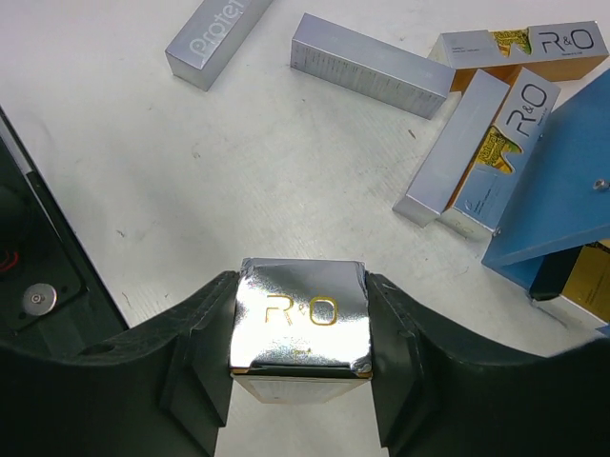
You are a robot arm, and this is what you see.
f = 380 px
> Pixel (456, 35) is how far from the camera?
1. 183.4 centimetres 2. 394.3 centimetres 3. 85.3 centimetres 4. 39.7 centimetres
4
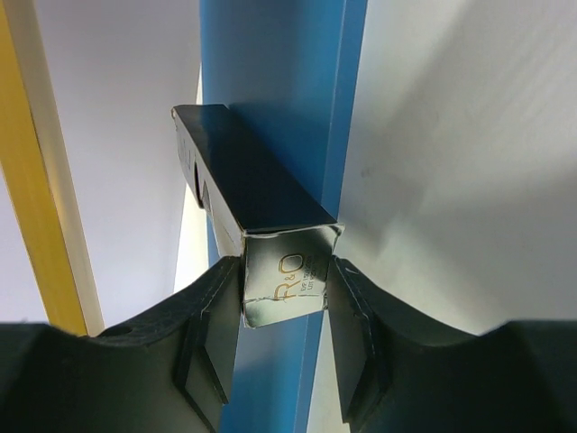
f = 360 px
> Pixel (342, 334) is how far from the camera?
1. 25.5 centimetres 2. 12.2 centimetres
2
